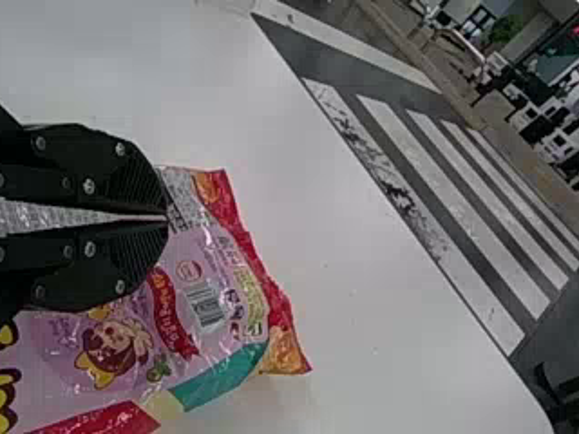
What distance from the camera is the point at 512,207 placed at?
13.808 ft

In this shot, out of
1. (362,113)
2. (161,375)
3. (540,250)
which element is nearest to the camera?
(161,375)

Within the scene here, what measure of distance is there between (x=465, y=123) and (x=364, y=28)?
2.06 metres

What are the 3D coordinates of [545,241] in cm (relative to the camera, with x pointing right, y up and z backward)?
(271.8, -26.0, -414.1)

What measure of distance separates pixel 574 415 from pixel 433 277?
1.91m

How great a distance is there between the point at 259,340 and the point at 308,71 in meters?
3.16

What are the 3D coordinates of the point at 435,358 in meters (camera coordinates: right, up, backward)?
(0.148, -0.145, -0.398)

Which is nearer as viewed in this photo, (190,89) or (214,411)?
(214,411)

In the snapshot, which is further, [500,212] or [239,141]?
[500,212]

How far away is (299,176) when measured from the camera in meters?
0.47

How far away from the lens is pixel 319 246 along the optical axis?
0.40m

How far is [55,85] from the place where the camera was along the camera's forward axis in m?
0.34

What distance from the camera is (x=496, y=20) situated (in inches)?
501.93

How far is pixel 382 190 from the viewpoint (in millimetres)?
2493

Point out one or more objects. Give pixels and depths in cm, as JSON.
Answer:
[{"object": "bag", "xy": [212, 263], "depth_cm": 24.1}]

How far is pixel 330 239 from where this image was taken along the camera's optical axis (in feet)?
1.39

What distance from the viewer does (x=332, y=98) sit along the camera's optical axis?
303.4 centimetres

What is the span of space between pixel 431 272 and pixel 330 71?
325.9cm
